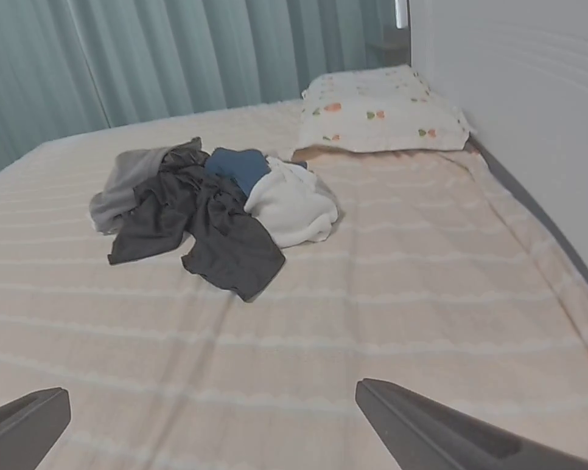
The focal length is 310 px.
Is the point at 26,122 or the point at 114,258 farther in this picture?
the point at 26,122

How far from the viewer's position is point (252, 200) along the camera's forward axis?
0.497 metres

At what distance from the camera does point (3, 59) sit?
136.8cm

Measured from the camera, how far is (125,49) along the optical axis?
1.425 metres

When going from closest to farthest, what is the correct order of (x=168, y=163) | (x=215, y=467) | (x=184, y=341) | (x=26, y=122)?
1. (x=215, y=467)
2. (x=184, y=341)
3. (x=168, y=163)
4. (x=26, y=122)

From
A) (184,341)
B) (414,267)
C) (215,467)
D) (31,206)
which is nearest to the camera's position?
(215,467)

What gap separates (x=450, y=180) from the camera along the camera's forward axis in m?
0.639

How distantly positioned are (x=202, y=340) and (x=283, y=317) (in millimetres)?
107

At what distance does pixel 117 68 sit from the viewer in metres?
1.489

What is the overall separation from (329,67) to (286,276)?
1451 millimetres

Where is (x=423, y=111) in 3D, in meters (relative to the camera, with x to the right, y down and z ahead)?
(0.327, -0.294, 0.747)

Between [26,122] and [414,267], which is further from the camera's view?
[26,122]

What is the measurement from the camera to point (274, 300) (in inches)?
16.59

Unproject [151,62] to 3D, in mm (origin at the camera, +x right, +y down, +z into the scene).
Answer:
(-738, -968, 1479)

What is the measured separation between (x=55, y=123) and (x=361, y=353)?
2327mm

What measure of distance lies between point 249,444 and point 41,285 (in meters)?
0.476

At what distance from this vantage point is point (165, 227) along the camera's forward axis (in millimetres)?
549

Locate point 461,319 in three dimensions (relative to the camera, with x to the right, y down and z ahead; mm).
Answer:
(211, 101, 378)

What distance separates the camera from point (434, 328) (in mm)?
371

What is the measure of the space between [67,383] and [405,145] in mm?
798

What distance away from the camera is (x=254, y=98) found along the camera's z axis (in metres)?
1.610

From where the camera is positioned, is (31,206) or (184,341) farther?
(31,206)

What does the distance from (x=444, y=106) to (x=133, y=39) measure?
1572mm
